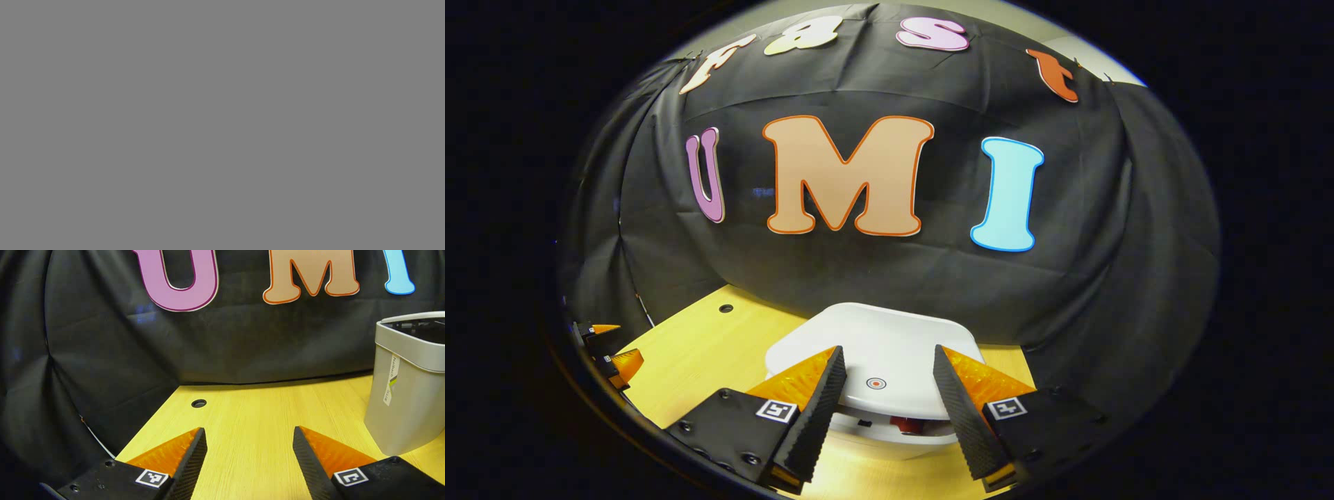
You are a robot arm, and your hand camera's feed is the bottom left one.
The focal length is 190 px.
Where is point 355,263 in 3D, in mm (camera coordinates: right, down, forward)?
(378, -358, 351)

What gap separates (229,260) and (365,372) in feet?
2.035

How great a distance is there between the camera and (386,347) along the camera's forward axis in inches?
9.06

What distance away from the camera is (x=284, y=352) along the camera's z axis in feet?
1.757

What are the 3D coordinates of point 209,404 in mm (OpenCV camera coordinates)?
(-44, 104, 584)

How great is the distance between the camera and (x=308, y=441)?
119 millimetres

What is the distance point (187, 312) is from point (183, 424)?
1.151ft

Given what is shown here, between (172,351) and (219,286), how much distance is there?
0.267 m

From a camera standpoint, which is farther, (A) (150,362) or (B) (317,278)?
(A) (150,362)

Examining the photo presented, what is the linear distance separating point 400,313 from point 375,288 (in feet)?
0.449

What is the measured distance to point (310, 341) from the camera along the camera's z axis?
1.658 feet

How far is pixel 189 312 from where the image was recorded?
1.617ft

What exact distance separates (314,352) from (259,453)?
1.210ft

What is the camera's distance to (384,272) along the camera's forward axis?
32.9 centimetres

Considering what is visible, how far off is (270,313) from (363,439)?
43.7 cm

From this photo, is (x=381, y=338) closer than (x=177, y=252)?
Yes

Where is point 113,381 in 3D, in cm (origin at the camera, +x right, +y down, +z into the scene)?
(-37.2, 4.0, 57.2)

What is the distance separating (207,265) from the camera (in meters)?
0.384

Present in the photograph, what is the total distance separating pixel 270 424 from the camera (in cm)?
44.8

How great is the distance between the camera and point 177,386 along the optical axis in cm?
71.6
